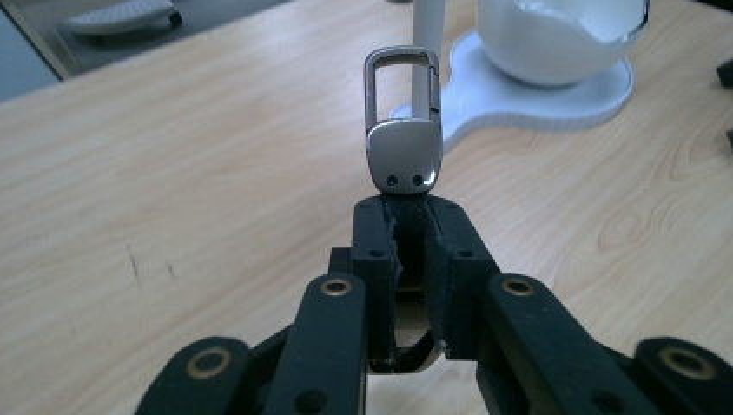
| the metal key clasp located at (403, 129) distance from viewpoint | 0.107 m |
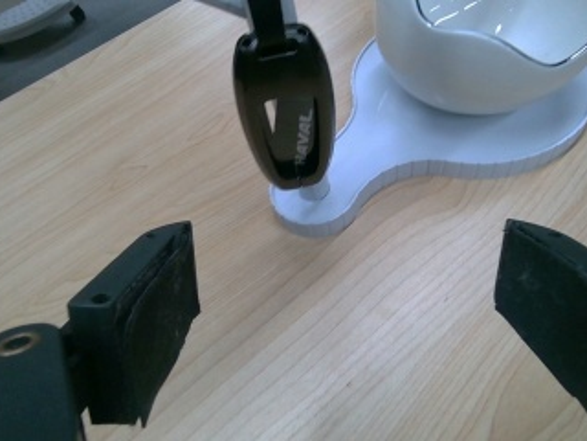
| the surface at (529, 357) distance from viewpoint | 0.194 m |
